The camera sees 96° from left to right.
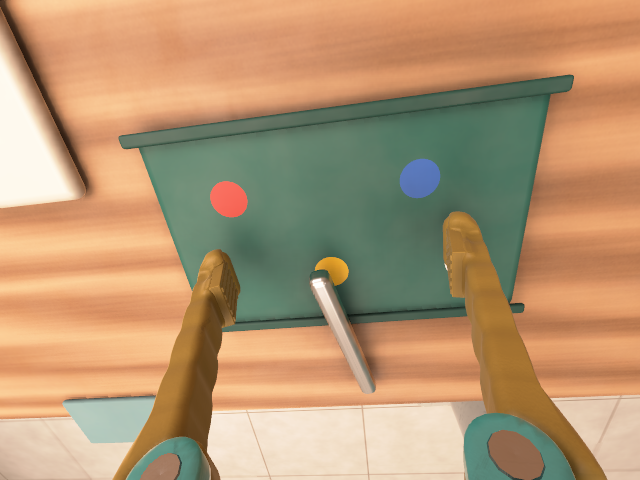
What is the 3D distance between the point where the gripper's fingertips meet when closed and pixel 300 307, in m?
0.066

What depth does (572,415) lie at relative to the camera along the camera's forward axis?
1.418 metres

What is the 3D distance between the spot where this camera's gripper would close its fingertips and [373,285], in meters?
0.050

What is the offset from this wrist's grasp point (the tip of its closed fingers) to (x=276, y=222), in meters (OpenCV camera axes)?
(-0.038, -0.020, 0.015)

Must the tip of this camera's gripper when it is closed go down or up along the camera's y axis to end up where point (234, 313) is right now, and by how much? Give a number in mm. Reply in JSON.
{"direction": "down", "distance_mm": 31}

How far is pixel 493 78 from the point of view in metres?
0.163

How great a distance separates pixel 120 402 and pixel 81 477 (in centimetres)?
250.1

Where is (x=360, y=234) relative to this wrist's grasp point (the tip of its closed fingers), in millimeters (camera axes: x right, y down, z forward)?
(18, -13, 16)

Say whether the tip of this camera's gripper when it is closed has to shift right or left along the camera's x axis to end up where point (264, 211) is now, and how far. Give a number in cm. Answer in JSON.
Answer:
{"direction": "left", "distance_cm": 4.5}

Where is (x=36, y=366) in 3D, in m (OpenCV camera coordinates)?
(-0.278, 0.124, 0.283)

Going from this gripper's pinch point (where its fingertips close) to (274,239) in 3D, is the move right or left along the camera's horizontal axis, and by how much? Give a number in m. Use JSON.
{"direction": "left", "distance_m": 0.040}

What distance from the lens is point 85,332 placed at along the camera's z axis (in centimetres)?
26.1

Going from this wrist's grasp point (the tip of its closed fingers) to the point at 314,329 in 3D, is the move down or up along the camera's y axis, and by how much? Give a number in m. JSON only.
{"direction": "down", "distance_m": 0.068}

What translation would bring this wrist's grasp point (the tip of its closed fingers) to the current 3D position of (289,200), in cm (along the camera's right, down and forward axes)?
(-2.8, -3.4, 0.8)

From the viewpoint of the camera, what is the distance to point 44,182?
18.6 cm

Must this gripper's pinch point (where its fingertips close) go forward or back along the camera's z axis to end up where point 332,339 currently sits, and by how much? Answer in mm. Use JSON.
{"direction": "forward", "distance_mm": 75}

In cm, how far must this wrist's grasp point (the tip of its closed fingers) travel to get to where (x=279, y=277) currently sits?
5.4

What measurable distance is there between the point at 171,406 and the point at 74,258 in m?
0.208

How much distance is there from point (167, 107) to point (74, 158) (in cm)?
7.7

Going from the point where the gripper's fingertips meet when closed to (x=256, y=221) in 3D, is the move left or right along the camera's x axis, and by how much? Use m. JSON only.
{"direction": "left", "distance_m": 0.051}
